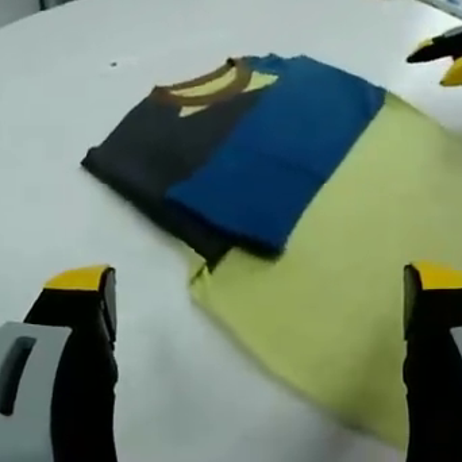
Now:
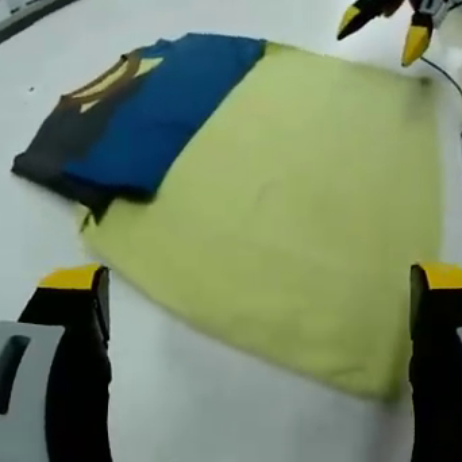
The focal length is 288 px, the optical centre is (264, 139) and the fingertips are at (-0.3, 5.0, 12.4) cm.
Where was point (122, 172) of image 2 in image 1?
[241, 215]
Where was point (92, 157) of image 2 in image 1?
[200, 183]
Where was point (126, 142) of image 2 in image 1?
[243, 176]
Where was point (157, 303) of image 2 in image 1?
[277, 379]
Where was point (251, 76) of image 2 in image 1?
[375, 128]
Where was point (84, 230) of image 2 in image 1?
[195, 282]
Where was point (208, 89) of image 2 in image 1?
[333, 132]
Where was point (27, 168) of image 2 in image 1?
[106, 169]
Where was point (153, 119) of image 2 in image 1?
[273, 153]
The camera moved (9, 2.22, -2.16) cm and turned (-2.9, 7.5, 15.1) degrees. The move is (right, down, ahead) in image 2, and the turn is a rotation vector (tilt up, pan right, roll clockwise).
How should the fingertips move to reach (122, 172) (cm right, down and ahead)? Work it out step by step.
In image 1: (241, 215)
Lens distortion: too large to triangulate
Depth ≈ 21.4 cm
Right of the camera ≈ -11.7 cm
Down from the camera ≈ 2.7 cm
From the fingertips = (right, down, depth) - fingertips = (-11.7, 2.7, 21.4) - (-0.3, 5.0, 12.4) = (-11.4, -2.3, 9.0) cm
Would the fingertips close on that exact spot? no
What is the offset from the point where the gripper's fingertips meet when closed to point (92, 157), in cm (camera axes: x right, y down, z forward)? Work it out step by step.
In image 1: (200, 183)
Lens distortion: too large to triangulate
Depth ≈ 22.8 cm
Right of the camera ≈ -15.7 cm
Down from the camera ≈ 1.6 cm
From the fingertips = (right, down, depth) - fingertips = (-15.7, 1.6, 22.8) - (-0.3, 5.0, 12.4) = (-15.4, -3.4, 10.4) cm
Would the fingertips close on that exact spot? no
